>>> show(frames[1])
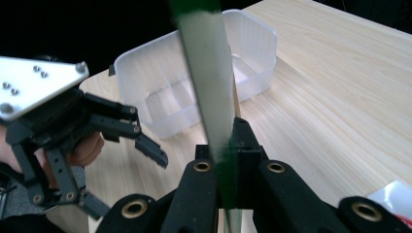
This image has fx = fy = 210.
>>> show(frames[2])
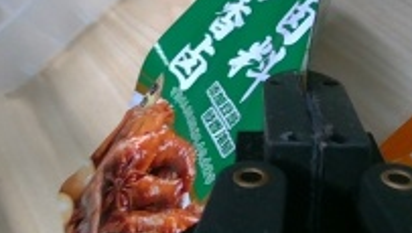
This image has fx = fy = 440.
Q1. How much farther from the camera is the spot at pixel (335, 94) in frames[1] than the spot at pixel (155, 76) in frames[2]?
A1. 11.0 cm.

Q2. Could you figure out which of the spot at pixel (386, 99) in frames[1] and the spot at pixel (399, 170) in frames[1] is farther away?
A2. The spot at pixel (386, 99) in frames[1].

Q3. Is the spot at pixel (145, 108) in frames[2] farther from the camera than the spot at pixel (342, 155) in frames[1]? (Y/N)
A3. N.

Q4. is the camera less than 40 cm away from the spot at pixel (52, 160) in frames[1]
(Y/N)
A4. Y.

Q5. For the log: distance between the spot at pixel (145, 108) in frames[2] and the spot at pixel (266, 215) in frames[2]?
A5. 15.5 cm.

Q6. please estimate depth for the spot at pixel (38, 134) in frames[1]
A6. 18.1 cm.

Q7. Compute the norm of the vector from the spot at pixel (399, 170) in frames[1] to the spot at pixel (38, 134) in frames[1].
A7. 37.0 cm.

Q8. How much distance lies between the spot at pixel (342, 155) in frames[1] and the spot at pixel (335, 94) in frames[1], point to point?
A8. 10.7 cm.

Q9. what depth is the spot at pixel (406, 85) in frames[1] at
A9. 30.4 cm.

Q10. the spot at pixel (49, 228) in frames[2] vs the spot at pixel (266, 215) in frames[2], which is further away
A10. The spot at pixel (49, 228) in frames[2].

